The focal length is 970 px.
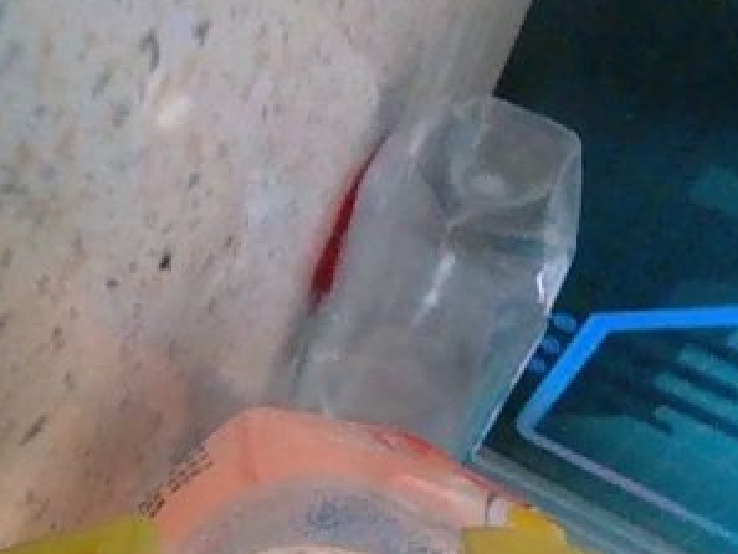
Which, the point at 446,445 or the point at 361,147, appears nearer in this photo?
the point at 361,147

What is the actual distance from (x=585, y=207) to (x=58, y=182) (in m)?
0.637

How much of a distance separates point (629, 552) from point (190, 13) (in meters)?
0.977

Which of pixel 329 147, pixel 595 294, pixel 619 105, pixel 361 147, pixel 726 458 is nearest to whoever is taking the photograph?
pixel 329 147

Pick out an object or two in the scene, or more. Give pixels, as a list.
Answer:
- pink-labelled bottle (326,485)

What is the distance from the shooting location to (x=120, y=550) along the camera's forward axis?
84 millimetres

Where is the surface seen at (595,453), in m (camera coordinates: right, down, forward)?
(0.207, 0.162, 0.923)

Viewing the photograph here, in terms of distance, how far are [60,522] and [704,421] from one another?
76.9cm

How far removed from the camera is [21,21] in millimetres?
59

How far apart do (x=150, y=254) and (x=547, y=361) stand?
0.762 metres

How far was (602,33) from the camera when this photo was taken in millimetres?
574

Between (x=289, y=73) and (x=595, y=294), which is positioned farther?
(x=595, y=294)

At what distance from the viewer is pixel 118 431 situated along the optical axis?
0.425 ft

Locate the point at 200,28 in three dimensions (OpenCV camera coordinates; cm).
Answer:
(-1.6, -2.4, 9.0)

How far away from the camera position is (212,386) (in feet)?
0.589

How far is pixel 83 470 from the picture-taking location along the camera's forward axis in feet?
0.402

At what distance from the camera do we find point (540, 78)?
0.614m

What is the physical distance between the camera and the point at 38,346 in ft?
0.291
